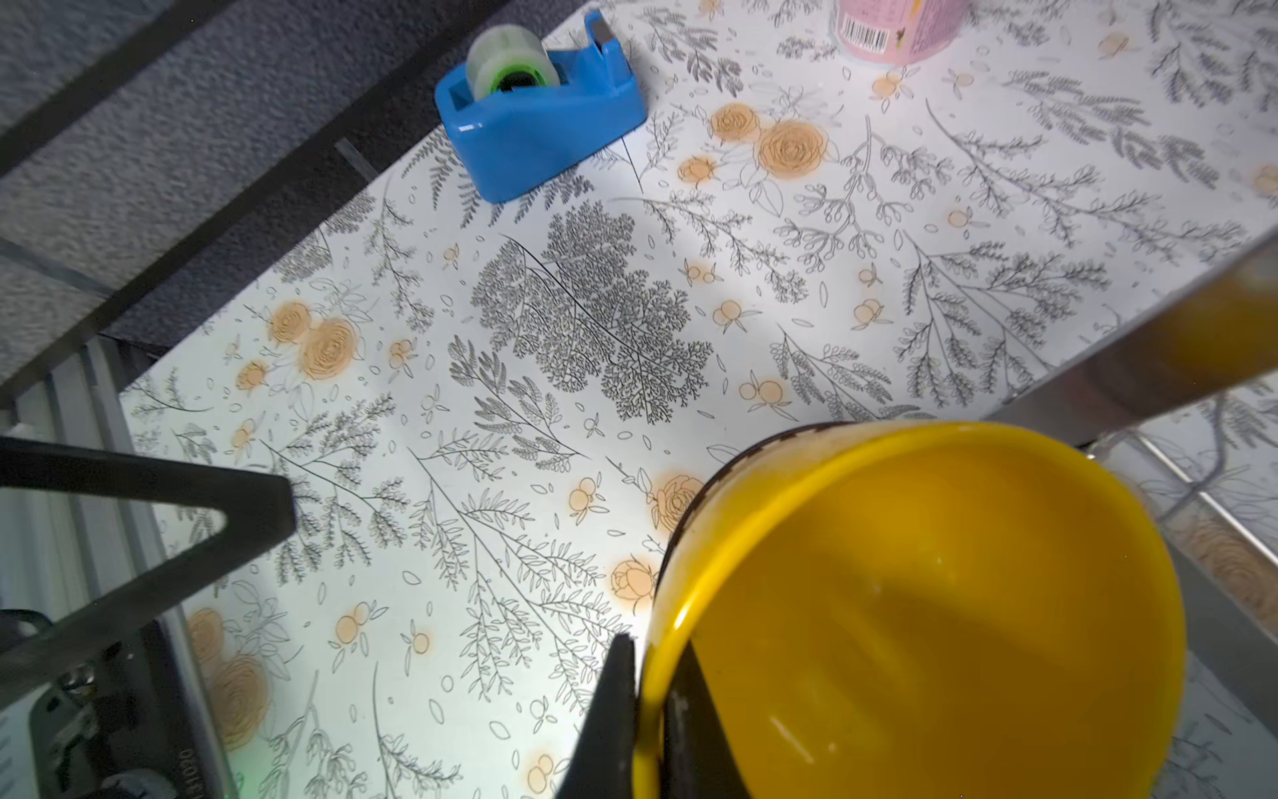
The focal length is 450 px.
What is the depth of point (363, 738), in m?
0.206
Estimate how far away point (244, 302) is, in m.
0.306
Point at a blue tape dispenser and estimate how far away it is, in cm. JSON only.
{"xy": [534, 106], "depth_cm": 25.4}
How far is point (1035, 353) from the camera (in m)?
0.204
